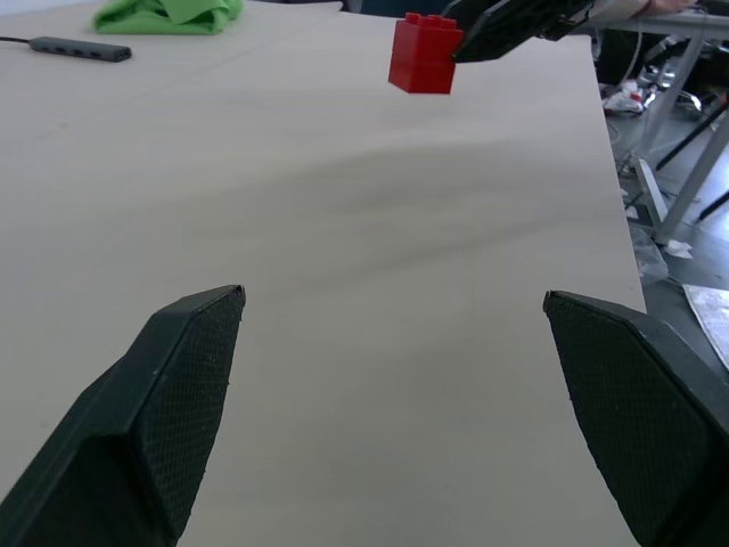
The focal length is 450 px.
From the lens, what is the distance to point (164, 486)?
0.205ft

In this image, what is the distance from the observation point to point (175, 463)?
0.215 feet

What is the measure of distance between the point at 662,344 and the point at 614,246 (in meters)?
0.199

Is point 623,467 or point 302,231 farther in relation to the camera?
point 302,231

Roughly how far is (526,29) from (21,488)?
0.278m

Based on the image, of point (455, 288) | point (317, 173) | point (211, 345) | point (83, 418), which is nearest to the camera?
point (83, 418)

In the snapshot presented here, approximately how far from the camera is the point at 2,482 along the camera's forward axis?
0.125 meters

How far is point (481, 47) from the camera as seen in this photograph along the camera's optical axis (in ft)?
0.789

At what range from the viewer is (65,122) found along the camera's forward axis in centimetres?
36.4

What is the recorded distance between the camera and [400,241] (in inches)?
9.46

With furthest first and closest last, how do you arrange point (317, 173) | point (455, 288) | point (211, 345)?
1. point (317, 173)
2. point (455, 288)
3. point (211, 345)

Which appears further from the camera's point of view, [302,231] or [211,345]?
[302,231]

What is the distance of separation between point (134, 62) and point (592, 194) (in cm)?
49.9

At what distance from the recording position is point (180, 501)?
0.219 ft

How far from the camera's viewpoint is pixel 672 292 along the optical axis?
47.04 inches

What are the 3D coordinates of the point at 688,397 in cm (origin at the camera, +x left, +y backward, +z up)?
(-4.4, -6.0, -1.7)

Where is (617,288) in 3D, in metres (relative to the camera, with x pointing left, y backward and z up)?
(-0.122, -0.215, -0.006)

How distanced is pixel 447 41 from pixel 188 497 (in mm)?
242

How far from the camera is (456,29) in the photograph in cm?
25.9

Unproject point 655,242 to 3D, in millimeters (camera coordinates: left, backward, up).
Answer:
(-894, -1365, 103)

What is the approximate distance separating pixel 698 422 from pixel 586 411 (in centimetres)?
2.7

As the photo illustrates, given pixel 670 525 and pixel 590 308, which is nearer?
pixel 670 525

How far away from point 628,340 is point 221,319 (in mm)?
72
